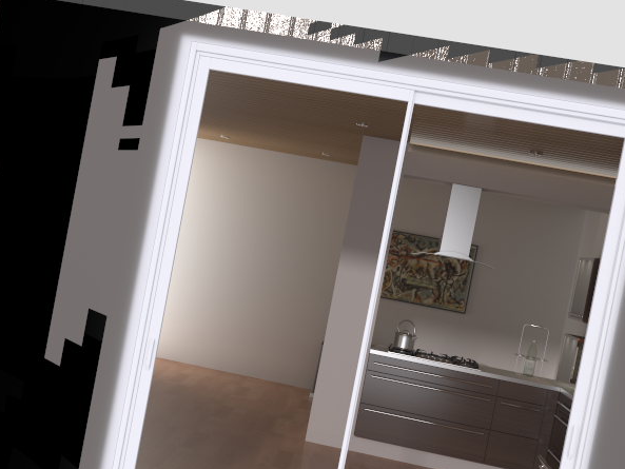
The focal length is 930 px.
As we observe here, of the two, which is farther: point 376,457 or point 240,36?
point 376,457

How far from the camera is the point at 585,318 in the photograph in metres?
8.73

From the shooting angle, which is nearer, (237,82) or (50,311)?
(50,311)

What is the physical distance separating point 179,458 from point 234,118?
334 centimetres

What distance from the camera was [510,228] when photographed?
11.0 meters

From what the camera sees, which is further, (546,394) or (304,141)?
(304,141)

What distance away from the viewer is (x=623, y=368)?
15.1ft

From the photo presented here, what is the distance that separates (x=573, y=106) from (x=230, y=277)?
6970mm

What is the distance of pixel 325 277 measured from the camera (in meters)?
11.1

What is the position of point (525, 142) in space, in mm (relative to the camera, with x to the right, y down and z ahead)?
(1534, -663, 6947)

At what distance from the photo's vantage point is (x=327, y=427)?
26.7 feet

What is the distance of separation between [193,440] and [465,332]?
4.59 metres

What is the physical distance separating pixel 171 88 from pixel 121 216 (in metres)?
0.71

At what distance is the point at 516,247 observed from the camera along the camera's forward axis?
11.0 metres

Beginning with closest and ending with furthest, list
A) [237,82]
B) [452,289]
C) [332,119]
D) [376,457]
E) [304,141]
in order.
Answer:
[237,82] < [332,119] < [376,457] < [304,141] < [452,289]

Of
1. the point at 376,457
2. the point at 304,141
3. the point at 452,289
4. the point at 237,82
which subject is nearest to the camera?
the point at 237,82

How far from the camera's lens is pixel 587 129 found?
470 cm

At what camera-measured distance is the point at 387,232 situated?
4.72 metres

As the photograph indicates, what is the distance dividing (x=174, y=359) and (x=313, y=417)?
3.47 metres

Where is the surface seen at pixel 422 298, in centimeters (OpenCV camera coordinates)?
(127, 75, 1100)

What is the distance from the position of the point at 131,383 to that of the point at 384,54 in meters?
2.10

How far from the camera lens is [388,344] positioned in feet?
36.2

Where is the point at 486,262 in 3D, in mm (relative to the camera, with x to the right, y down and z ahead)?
(1994, 330, 10988)
